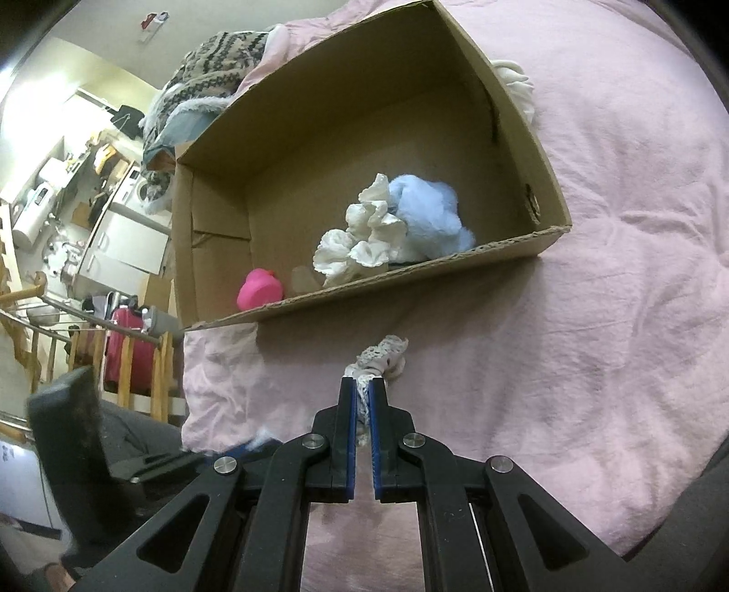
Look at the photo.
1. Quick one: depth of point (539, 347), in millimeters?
140 mm
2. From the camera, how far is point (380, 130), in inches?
9 in
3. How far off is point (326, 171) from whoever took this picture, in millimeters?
248 mm
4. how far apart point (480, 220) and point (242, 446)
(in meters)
0.23 m
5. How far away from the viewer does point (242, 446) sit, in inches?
6 in
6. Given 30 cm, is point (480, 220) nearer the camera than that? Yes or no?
yes
